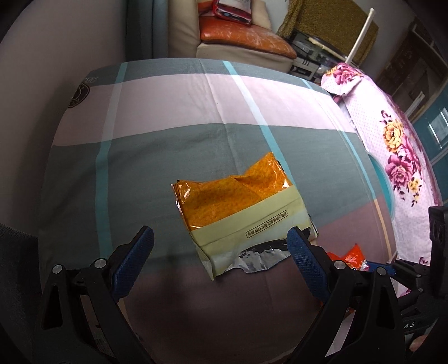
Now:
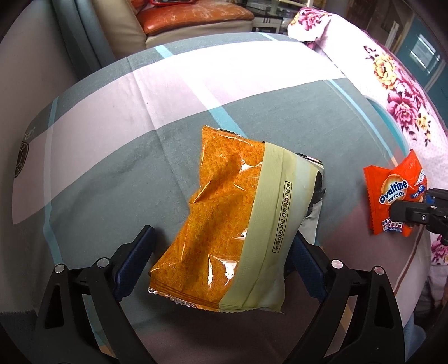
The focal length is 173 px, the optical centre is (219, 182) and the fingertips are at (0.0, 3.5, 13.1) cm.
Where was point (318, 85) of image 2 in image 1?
[332, 133]
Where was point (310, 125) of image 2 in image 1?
[319, 157]
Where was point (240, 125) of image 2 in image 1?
[276, 142]
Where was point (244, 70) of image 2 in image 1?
[285, 106]
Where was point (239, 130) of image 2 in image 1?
[276, 145]
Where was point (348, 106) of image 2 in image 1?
[350, 154]
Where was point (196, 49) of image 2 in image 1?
[254, 76]
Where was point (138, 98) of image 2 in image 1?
[210, 96]
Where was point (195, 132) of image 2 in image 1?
[249, 136]
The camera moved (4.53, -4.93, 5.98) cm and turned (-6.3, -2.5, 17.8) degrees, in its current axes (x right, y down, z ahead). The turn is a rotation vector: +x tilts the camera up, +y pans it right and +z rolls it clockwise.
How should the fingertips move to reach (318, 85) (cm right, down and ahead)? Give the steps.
Same point in image 1: (332, 133)
Lens distortion: large, but it mostly cancels out here
Corrected for the turn = (332, 133) rotated by (6.3, 2.5, -17.8) degrees = (324, 74)
Parallax in y = 74 − 85 = -11 px
Pixels from centre = 74 − 182 = -108 px
Depth = (focal length × move down − pixels from centre × move ahead) / parallax = (173 × (-4.93) − (-108) × 5.98) / (-11) = (-852.89 − (-645.84)) / (-11) = -207.05 / (-11) = 18.8 cm
Right of the camera ≈ 14.2 cm
Down from the camera ≈ -13.9 cm
From the fingertips = (right, down, depth) − fingertips = (14.2, -13.9, 18.8) − (0.0, 3.5, 13.1) = (14.2, -17.4, 5.7) cm
If I closed now, would that point be between the fingertips? no
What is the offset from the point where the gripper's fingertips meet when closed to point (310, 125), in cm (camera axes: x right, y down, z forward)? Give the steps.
Same point in image 1: (319, 157)
Lens distortion: too large to triangulate
Estimated depth ≈ 15.8 cm
Right of the camera ≈ 9.7 cm
Down from the camera ≈ -6.1 cm
From the fingertips = (right, down, depth) − fingertips = (9.7, -6.1, 15.8) − (0.0, 3.5, 13.1) = (9.7, -9.6, 2.7) cm
If I closed now, would that point be between the fingertips? no
